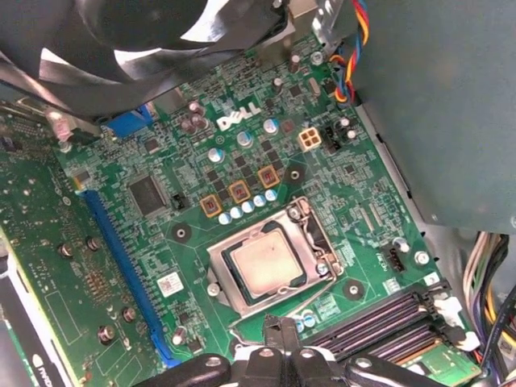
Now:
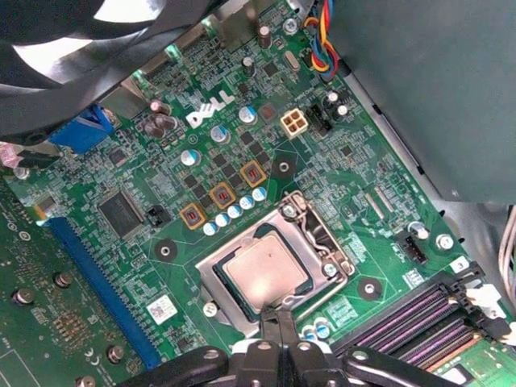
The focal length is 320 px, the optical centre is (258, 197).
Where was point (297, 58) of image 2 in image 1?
[319, 85]
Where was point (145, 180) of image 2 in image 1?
[173, 169]
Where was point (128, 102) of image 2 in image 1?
[170, 100]
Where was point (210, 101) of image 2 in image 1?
[239, 110]
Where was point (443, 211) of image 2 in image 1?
[423, 232]
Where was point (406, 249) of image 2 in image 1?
[389, 259]
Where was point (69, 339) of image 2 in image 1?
[96, 293]
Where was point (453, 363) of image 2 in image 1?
[416, 360]
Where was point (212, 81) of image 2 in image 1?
[243, 93]
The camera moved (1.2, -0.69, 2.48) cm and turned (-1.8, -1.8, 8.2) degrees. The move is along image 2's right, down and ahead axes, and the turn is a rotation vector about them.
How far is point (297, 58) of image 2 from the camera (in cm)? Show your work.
Same point in image 1: (319, 85)
Lens distortion: small
Without the rotation = (319, 85) rotated by (1.8, 1.8, -8.2) degrees = (313, 64)
Disparity in x = 313 − 297 = 16 px
Pixels from centre = 313 − 258 = 55 px
Depth = (focal length × move right − pixels from centre × move ahead) / disparity = (320 × 1.2 − 55 × 2.48) / 16 = (384 − 136.4) / 16 = 247.6 / 16 = 15.5 cm
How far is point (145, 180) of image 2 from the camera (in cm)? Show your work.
Same point in image 1: (173, 169)
Lens distortion: small
Without the rotation = (173, 169) rotated by (1.8, 1.8, -8.2) degrees = (180, 171)
Disparity in x = 180 − 145 = 35 px
Pixels from centre = 180 − 258 = -78 px
Depth = (focal length × move right − pixels from centre × move ahead) / disparity = (320 × 1.2 − (-78) × 2.48) / 35 = (384 − (-193.44)) / 35 = 577.44 / 35 = 16.5 cm
